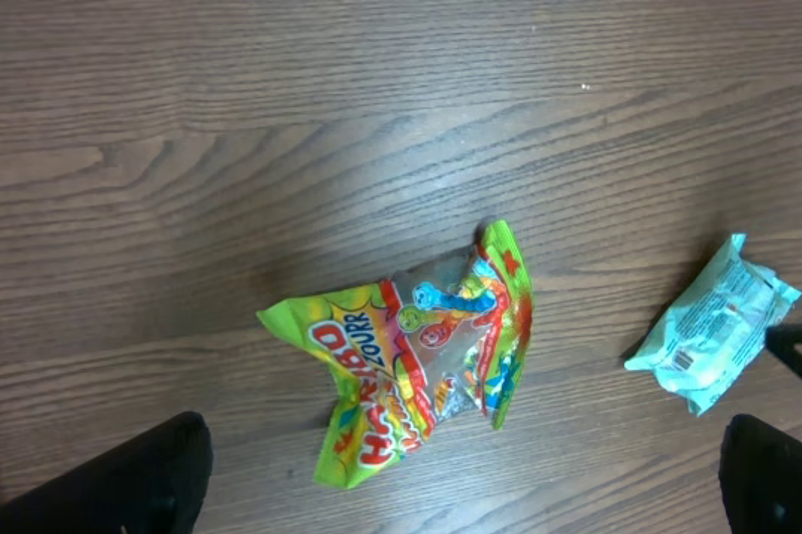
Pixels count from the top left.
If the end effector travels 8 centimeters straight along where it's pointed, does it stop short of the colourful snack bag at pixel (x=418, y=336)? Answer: Yep
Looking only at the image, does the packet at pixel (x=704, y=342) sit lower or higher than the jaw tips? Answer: In the image, the packet at pixel (x=704, y=342) appears higher than the jaw tips.
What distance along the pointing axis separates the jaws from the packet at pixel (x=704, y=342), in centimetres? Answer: Roughly 21.8 centimeters.
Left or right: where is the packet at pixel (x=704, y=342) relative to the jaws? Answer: From what I can see, right.
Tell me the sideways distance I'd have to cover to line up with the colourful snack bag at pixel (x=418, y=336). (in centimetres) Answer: That's 2.4 centimeters to the left.
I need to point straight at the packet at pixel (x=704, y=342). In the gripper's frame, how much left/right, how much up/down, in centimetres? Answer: It's 17.6 centimeters to the right and 12.7 centimeters down.
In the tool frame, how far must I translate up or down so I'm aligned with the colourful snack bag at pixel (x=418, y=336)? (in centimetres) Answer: It's 8.9 centimeters down.
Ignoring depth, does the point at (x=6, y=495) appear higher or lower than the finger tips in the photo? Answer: In the photo, the point at (x=6, y=495) appears lower than the finger tips.
